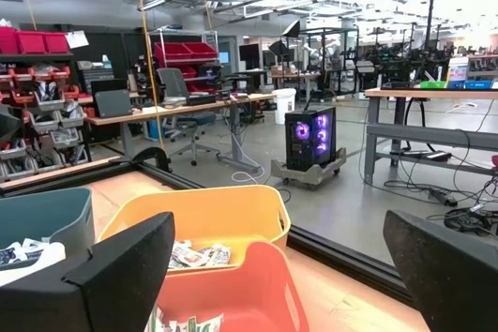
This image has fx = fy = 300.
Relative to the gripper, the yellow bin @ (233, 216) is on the left.
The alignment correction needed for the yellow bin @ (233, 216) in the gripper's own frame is 3.1 centimetres left and 16.3 centimetres down.
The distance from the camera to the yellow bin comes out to 44.4 centimetres.
